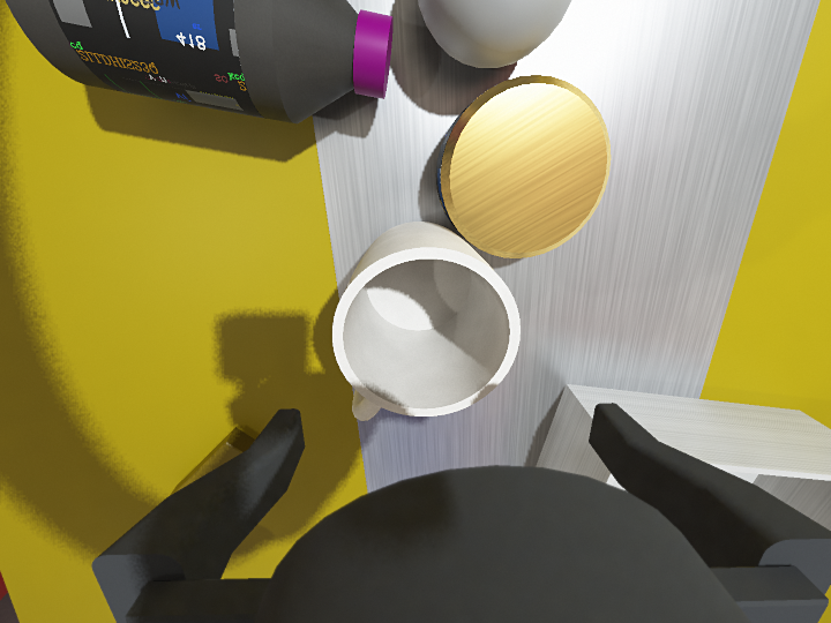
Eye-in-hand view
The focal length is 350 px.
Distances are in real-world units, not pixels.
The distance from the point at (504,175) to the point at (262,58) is 4.4 inches.
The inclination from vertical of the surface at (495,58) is 12°.
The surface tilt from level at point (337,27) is 38°.
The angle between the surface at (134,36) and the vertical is 64°.
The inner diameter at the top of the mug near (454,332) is 2.8 inches.
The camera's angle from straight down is 22°.
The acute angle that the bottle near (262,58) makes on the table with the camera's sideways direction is 9°.
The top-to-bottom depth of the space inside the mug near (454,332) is 3.2 inches.
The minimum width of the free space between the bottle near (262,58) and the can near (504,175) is 1.3 inches.
